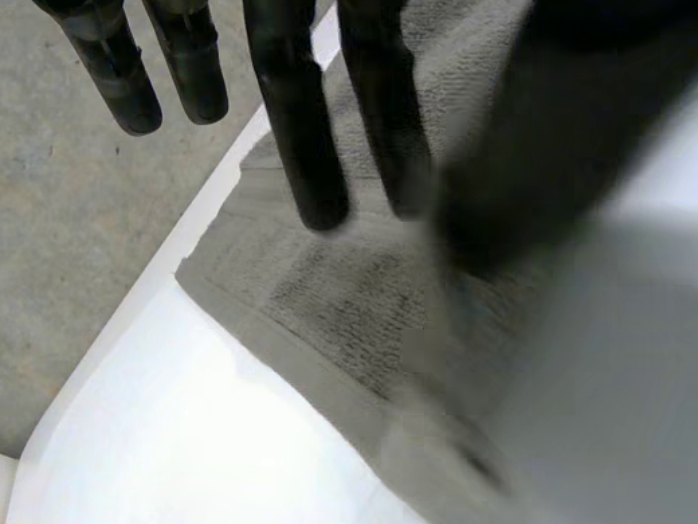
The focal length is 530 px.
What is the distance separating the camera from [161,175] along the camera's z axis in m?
0.629

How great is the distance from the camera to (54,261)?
595 mm

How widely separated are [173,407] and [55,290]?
34.5 cm

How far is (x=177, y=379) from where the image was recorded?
1.168ft

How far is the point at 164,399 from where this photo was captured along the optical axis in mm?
358

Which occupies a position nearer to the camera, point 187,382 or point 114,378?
point 187,382

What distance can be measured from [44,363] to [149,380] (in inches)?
11.77

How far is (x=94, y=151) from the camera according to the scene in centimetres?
59.3

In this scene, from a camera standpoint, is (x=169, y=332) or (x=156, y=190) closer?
(x=169, y=332)

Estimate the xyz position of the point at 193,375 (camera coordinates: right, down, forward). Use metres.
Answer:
(-0.100, 0.073, 0.340)

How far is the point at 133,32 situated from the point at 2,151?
0.618 ft

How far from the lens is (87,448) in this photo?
42.2cm

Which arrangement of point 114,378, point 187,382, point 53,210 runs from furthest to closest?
point 53,210, point 114,378, point 187,382

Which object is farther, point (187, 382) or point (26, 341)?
point (26, 341)

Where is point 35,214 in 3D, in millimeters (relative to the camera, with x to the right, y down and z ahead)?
(-342, -52, 579)

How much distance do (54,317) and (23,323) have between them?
31 millimetres

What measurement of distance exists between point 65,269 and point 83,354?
0.103 m

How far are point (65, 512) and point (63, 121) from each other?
0.398 metres

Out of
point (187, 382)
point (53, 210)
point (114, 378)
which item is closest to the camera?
point (187, 382)

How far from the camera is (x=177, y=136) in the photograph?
62.9 cm

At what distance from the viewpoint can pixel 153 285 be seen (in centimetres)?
55.9

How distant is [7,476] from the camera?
557 millimetres

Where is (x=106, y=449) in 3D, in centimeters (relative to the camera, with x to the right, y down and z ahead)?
(-18.0, 14.0, 39.2)
